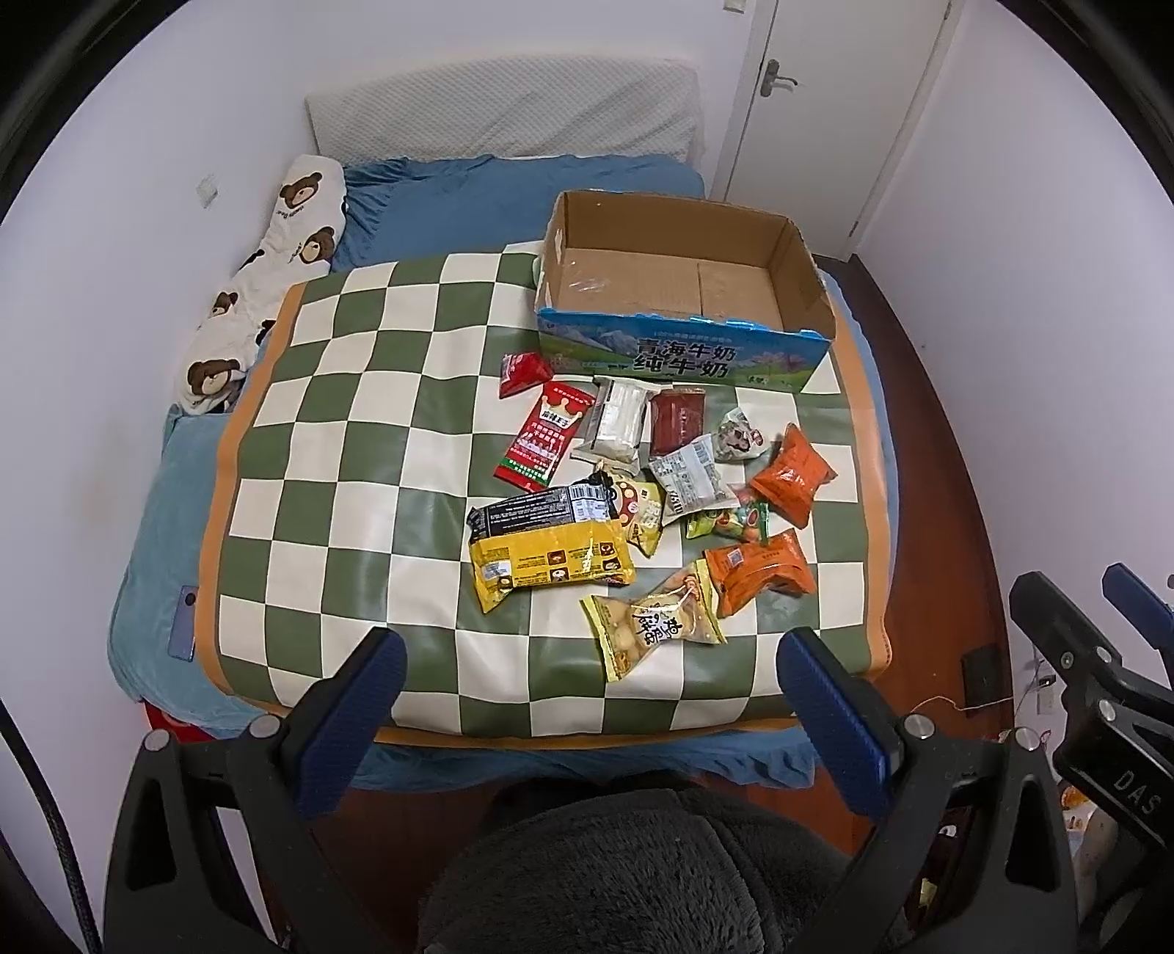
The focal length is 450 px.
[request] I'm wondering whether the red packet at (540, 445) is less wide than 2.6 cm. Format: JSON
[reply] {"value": false}
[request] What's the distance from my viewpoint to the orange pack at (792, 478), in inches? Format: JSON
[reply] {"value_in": 15.0}
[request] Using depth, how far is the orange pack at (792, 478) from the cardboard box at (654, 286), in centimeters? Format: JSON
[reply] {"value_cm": 29.4}
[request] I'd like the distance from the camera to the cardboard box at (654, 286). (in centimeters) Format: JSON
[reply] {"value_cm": 51.3}
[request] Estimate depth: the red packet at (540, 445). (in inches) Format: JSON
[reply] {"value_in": 16.7}
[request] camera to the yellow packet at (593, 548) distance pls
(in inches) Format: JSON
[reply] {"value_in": 14.6}
